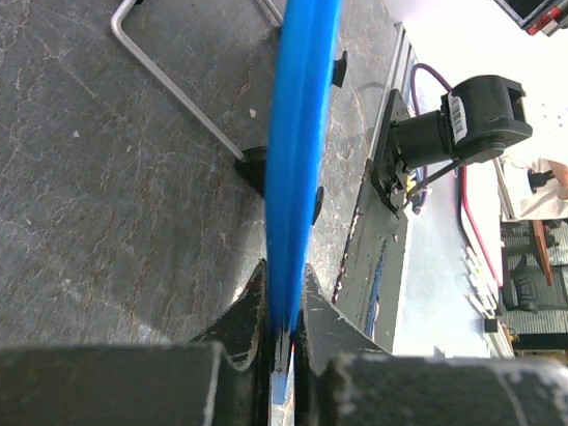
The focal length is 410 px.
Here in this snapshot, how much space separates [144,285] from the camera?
0.192m

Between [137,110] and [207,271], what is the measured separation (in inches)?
3.64

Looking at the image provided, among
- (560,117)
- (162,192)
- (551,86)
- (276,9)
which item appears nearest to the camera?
(162,192)

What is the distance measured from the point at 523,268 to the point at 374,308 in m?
4.271

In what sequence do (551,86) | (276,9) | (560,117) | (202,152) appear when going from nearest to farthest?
(202,152)
(276,9)
(560,117)
(551,86)

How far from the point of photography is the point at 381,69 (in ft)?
1.859

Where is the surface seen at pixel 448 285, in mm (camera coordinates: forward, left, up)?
(628, -257, -113)

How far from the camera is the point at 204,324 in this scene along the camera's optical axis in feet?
0.714

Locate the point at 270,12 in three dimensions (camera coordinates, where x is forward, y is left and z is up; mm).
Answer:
(338, 12, 166)

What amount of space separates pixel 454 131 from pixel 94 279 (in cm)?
40.8

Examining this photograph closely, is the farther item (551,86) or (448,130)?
(551,86)

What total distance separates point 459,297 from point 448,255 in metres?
0.079

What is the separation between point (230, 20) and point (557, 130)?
15.37 inches

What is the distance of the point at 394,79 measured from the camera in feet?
1.976

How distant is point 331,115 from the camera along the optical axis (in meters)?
0.400

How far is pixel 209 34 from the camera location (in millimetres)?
268

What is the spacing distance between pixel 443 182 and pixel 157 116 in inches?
24.49

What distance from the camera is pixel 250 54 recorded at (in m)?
0.302

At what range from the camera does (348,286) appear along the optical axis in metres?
0.360

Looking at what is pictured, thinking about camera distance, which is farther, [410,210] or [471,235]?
[471,235]

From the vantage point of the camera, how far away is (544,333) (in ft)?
12.832

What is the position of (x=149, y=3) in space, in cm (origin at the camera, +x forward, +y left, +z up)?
(23.0, 7.5, 11.8)

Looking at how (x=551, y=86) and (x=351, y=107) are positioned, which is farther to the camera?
(x=551, y=86)
